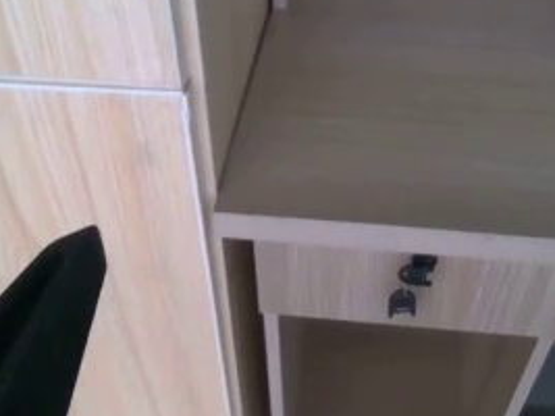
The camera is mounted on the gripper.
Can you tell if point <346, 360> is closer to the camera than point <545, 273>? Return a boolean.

false

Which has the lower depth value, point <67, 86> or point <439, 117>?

point <67, 86>

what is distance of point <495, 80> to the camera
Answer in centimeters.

68.0 centimetres

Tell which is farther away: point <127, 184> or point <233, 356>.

point <233, 356>

